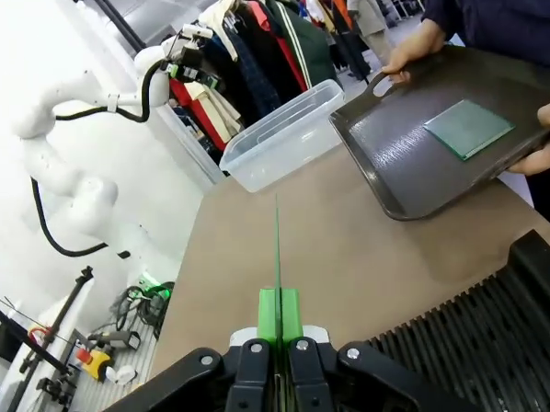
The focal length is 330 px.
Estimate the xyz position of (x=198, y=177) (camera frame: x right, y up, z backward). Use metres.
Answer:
(-0.491, 0.187, -2.078)

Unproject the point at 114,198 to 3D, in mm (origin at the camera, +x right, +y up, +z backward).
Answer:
(-493, 26, -939)

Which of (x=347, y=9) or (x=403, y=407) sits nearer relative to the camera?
(x=403, y=407)

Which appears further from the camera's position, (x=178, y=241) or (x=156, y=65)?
(x=178, y=241)

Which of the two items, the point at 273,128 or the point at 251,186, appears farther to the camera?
the point at 273,128

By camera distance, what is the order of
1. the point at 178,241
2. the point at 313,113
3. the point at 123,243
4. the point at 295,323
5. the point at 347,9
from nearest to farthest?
the point at 295,323 → the point at 313,113 → the point at 123,243 → the point at 178,241 → the point at 347,9

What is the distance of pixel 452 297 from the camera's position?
28.1 cm

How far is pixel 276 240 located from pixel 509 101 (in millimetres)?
421

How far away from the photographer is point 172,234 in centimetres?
212.7

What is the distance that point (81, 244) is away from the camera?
2.111 meters

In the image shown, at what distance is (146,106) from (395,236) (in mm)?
671

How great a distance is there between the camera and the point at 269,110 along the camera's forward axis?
187.5 centimetres

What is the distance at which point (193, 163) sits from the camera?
6.910 feet

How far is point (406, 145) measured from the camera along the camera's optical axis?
427 millimetres

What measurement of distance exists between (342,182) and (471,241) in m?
0.295

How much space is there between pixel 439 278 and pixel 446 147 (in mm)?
162

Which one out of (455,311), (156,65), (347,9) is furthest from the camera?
(347,9)

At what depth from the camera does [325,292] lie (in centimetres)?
39.5

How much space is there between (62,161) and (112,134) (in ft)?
3.681

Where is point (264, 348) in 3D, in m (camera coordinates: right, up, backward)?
(-0.004, -0.048, -0.106)

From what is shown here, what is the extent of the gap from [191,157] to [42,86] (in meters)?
1.424

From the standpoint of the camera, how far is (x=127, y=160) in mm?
1894

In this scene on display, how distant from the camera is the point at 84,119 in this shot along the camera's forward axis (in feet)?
5.781
